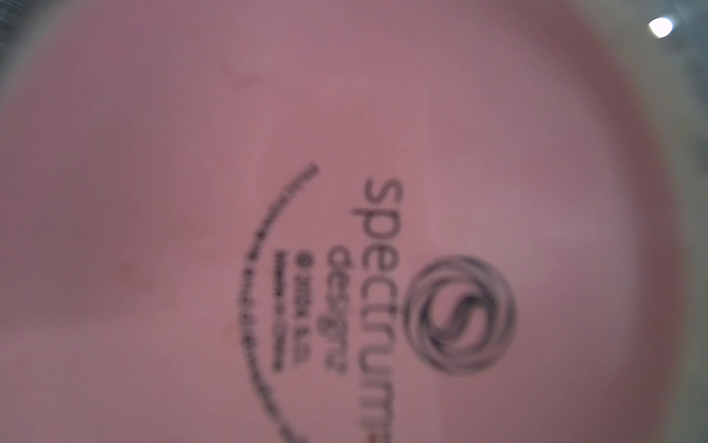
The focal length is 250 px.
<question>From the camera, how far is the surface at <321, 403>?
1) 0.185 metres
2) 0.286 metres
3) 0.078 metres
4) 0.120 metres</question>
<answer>3) 0.078 metres</answer>
